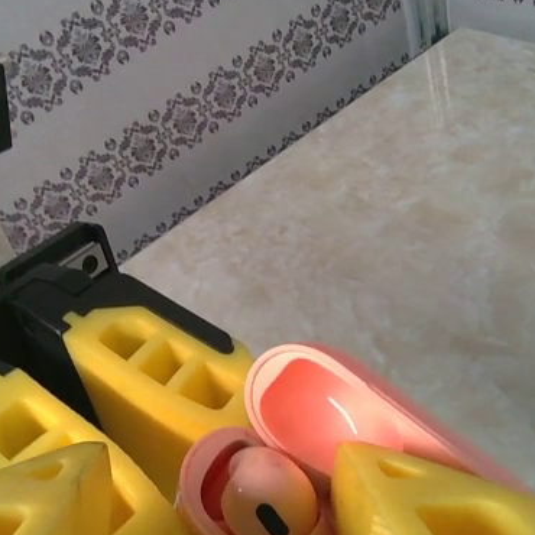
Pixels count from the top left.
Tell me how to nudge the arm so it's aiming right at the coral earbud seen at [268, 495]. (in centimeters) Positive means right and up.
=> 0.7, 0.0
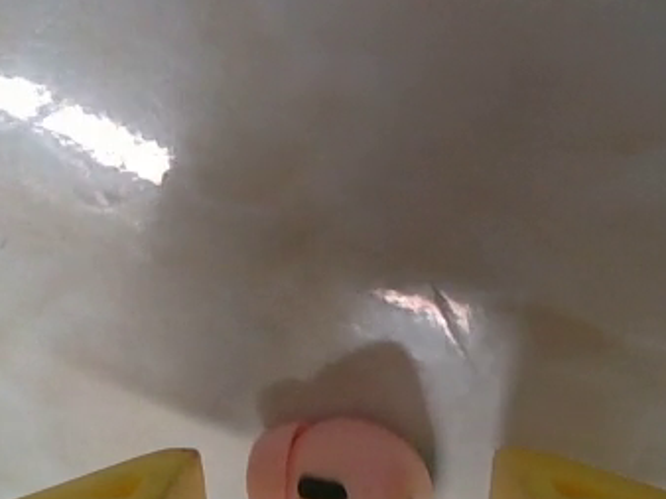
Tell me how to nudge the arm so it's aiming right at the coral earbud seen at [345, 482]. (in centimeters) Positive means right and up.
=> 0.0, 0.5
